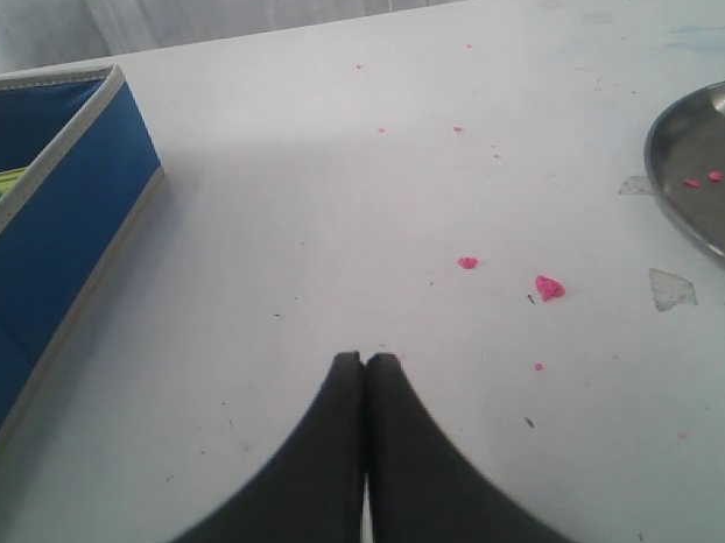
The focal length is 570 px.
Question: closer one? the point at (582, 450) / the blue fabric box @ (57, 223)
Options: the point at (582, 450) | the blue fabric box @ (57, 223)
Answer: the point at (582, 450)

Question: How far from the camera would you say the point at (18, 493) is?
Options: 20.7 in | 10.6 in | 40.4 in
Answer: 10.6 in

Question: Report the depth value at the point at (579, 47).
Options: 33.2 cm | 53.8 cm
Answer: 53.8 cm

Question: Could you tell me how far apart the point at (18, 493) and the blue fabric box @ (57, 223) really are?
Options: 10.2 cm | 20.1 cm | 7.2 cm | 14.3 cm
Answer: 14.3 cm

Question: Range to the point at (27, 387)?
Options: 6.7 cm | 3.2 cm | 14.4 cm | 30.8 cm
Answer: 30.8 cm

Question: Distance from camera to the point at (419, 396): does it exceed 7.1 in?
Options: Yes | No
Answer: Yes

